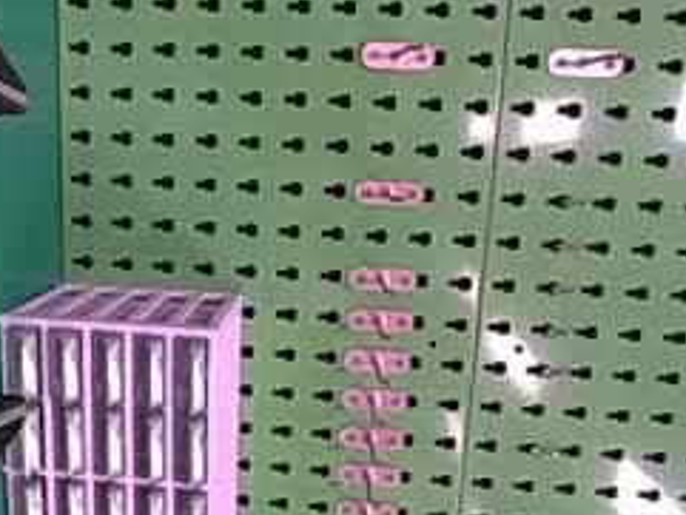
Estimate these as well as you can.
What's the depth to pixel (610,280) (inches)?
28.5
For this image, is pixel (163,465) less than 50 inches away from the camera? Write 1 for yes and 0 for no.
1
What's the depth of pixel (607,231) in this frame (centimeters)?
71.3
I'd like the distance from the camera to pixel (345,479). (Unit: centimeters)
76.6
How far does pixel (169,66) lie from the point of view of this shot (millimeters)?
672
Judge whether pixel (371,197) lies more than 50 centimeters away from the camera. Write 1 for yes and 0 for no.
1
